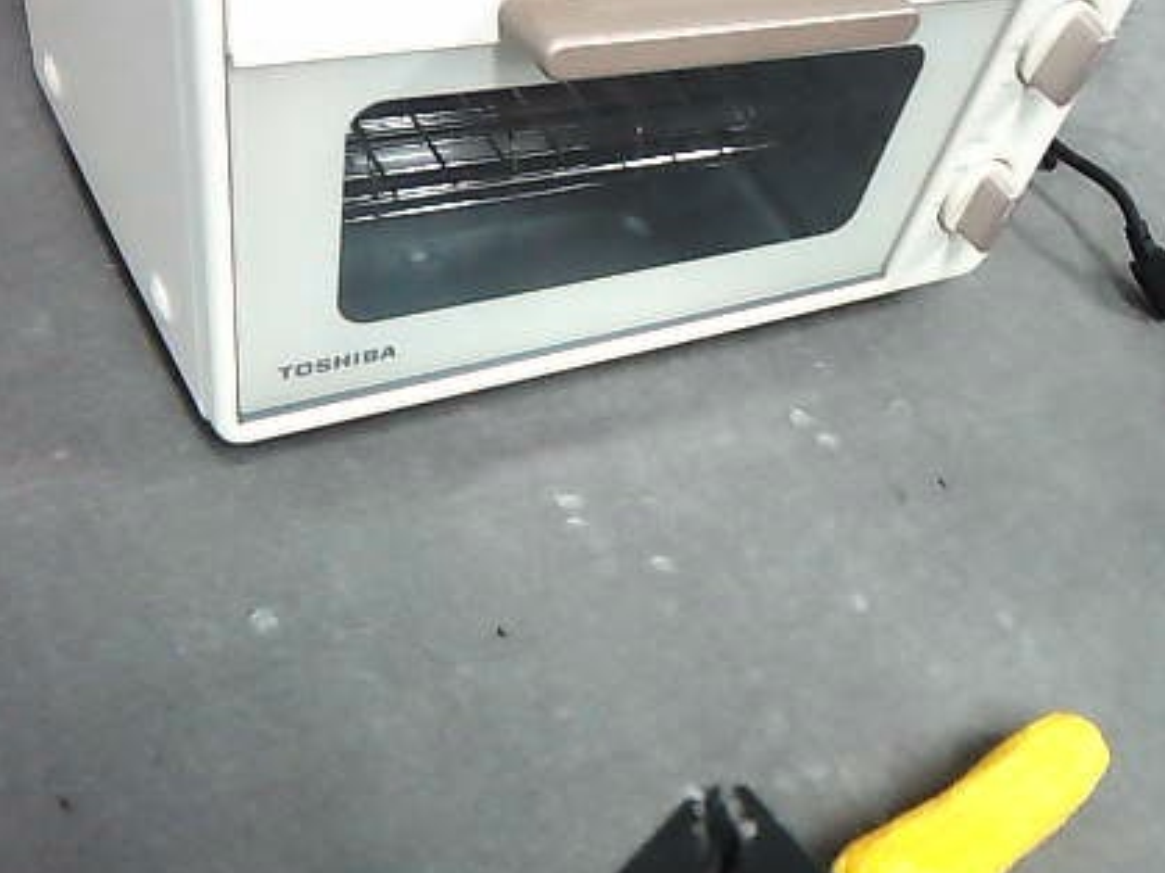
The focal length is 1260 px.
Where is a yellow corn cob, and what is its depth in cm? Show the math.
Location: (918, 871)
Opposite edges: (951, 787), (1018, 861)
Apparent size = √((1018 − 951)² + (861 − 787)²) = 100 px
Actual size ≈ 3.3 cm
Depth = focal length × actual size ÷ apparent size = 1260 × 3.3 ÷ 100 = 41.6 cm
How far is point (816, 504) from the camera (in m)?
0.53
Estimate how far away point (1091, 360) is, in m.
0.65
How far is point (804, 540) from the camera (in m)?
0.52
